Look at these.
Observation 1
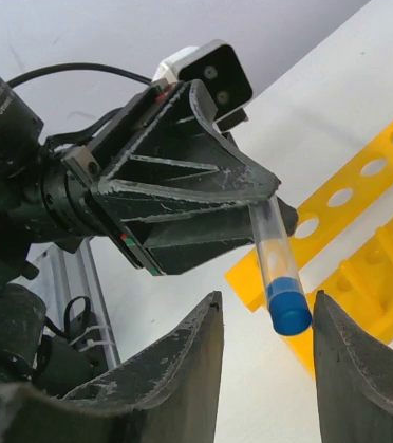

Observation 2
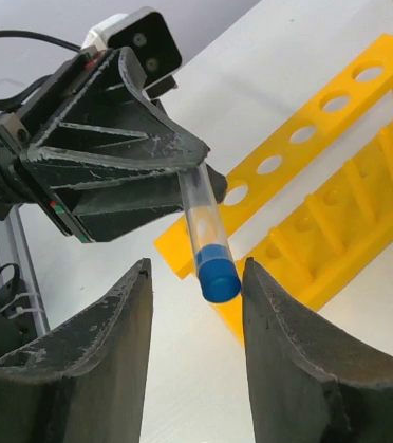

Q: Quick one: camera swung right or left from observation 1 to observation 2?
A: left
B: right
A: B
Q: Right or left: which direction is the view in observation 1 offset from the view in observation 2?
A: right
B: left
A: B
